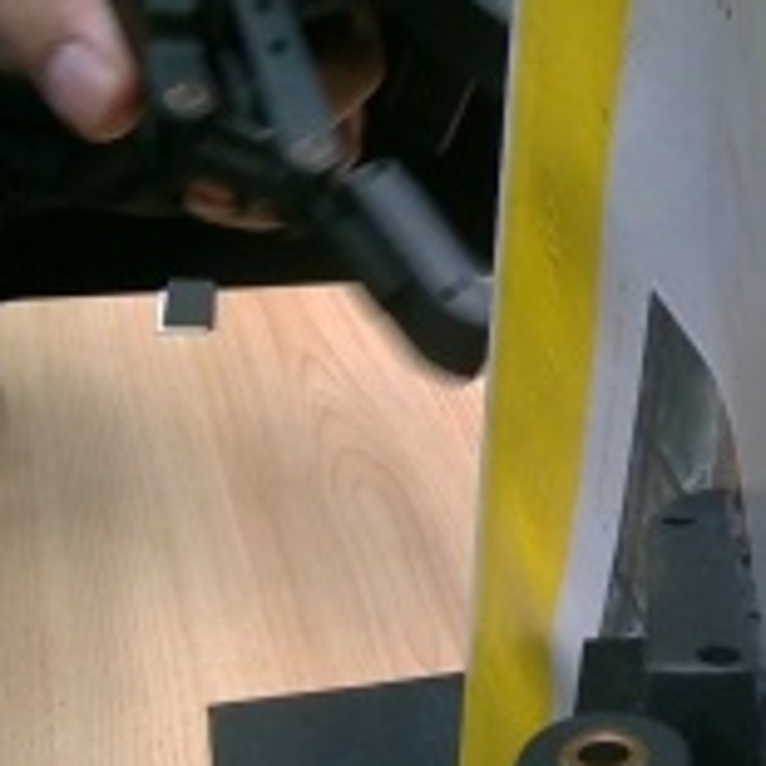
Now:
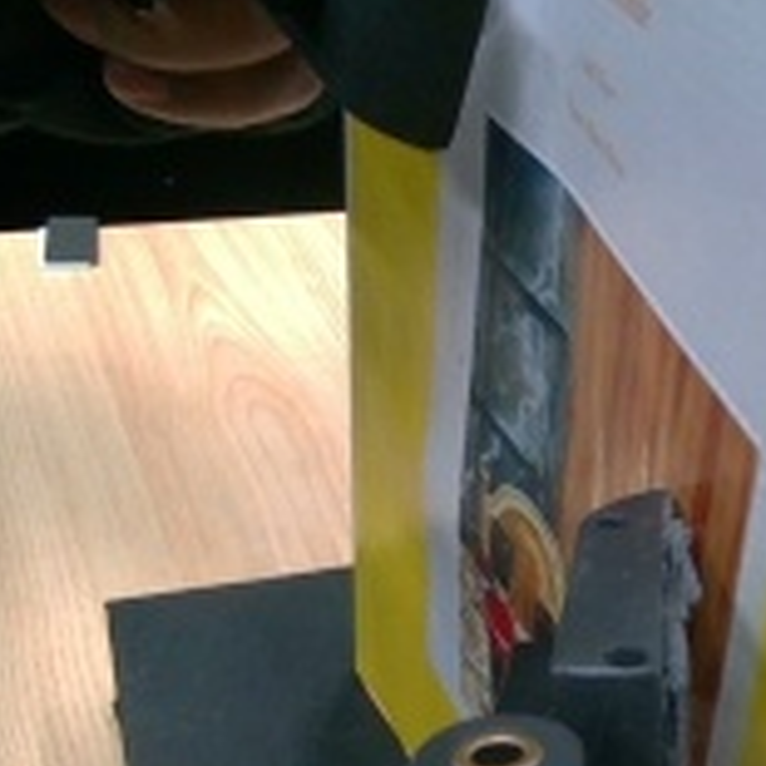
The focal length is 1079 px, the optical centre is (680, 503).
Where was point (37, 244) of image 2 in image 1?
[156, 307]
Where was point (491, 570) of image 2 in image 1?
hidden
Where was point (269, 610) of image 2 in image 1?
[371, 720]
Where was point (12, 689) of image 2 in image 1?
out of view
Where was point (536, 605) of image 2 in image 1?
out of view
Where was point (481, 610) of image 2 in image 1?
out of view
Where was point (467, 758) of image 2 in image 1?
on the gripper
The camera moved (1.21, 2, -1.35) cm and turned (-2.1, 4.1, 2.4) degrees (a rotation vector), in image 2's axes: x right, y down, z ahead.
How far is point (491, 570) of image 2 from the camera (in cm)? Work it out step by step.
In image 1: hidden, so can't triangulate
Depth by eye ≈ 17.5 cm
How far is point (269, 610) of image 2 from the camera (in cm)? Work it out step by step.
In image 1: (371, 720)
Lens distortion: small
Corrected for the turn = (371, 720) rotated by (2.1, -4.1, -2.4) degrees = (297, 698)
Disparity in y = 698 - 610 = 88 px
Pixels from centre = 698 - 503 = 195 px
Depth = (focal length · move down - pixels from centre · move ahead) / disparity = (1079 · 2 - 195 · (-1.35)) / 88 = (2158 - (-263.25)) / 88 = 2421.25 / 88 = 27.5 cm
